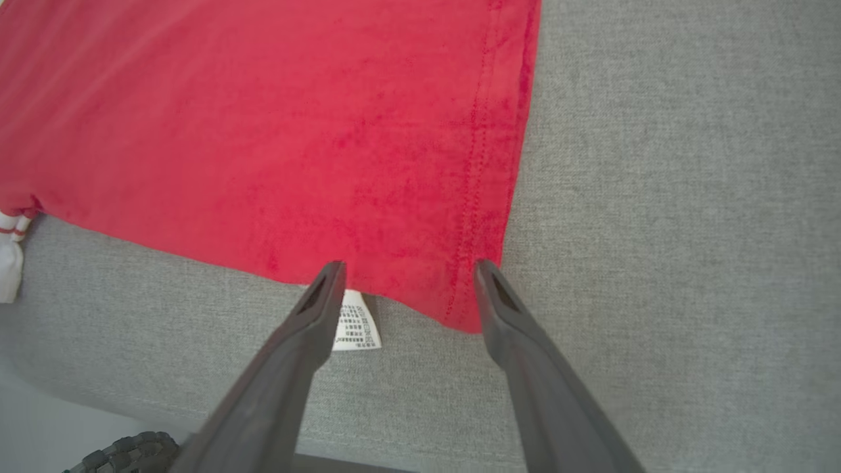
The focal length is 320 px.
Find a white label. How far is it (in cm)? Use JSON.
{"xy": [357, 322], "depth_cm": 13.1}
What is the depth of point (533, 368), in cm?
7.2
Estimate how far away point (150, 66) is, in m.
0.175
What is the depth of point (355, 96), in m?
0.146
